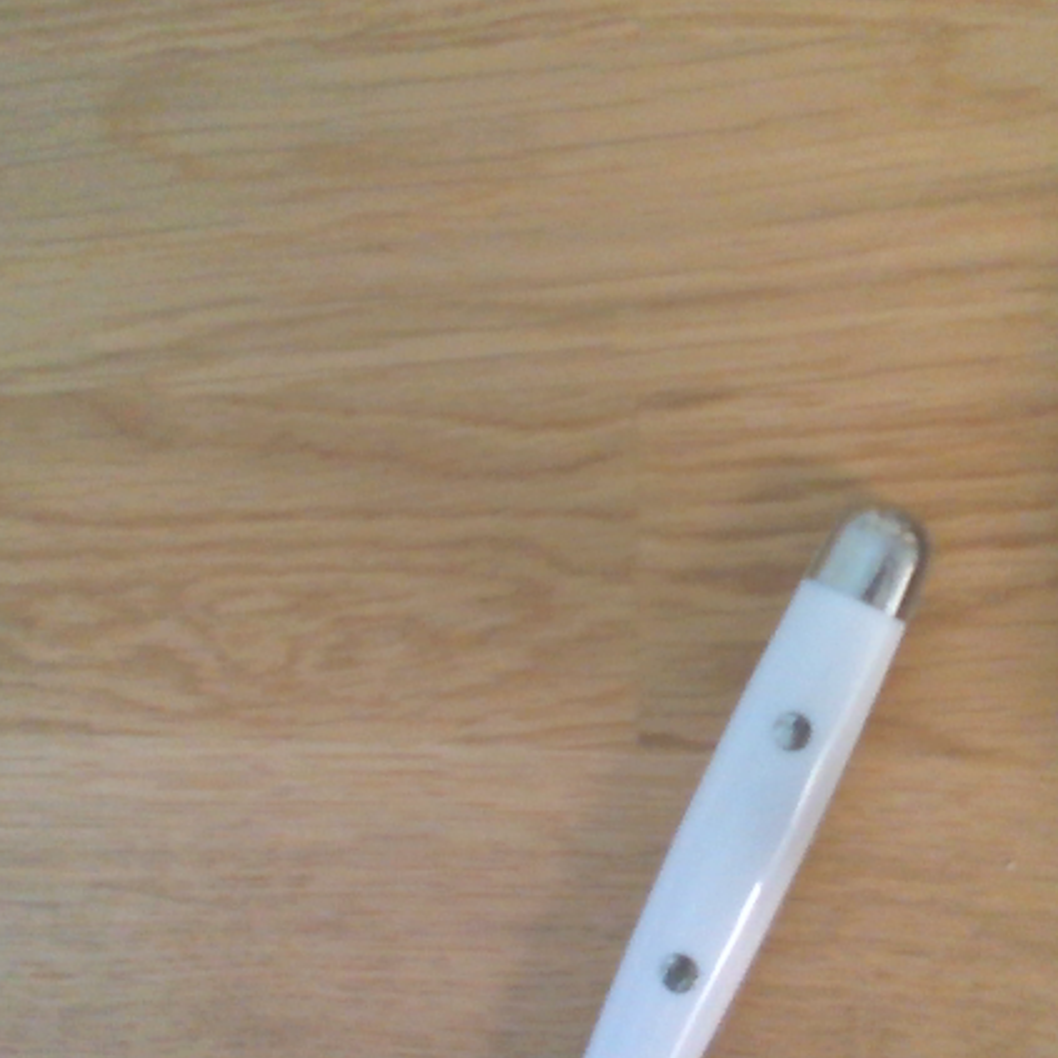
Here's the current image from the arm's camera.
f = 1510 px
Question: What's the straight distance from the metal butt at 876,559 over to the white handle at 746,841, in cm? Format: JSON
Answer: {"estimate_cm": 3.9}

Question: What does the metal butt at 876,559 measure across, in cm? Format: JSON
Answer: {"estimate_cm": 1.2}

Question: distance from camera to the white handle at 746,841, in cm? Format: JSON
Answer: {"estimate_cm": 19.1}

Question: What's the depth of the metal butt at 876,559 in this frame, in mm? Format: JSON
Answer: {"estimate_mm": 193}

